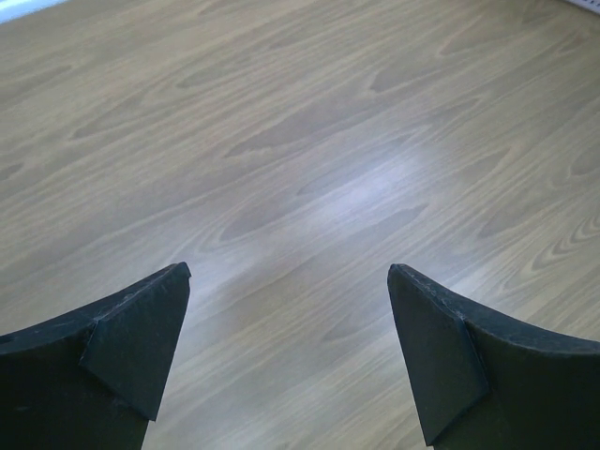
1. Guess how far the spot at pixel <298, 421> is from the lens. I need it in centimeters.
36.7
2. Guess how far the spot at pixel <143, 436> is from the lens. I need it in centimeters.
11.0
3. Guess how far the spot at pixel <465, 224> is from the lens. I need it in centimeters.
42.5
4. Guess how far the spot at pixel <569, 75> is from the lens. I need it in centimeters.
47.9
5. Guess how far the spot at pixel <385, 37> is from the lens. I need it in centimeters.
44.5
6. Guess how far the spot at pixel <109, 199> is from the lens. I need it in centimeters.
37.0
